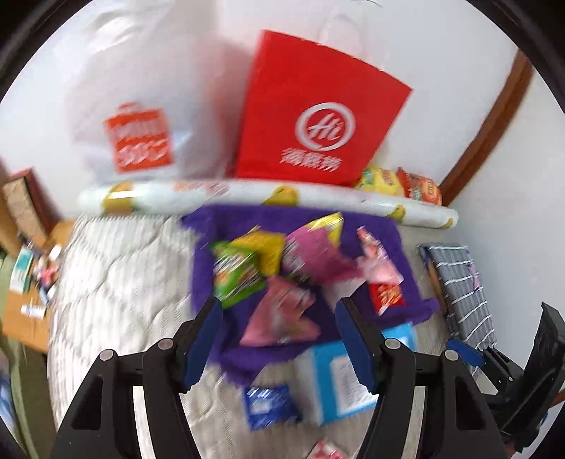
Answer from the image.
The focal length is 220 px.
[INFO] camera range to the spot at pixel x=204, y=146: 10.4in
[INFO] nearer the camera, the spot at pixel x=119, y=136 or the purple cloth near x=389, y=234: The spot at pixel x=119, y=136
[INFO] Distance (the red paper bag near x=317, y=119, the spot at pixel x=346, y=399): 13.6in
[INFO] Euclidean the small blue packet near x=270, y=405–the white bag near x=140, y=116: 14.2in
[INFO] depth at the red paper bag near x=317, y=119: 10.3in
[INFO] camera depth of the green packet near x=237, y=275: 8.8in
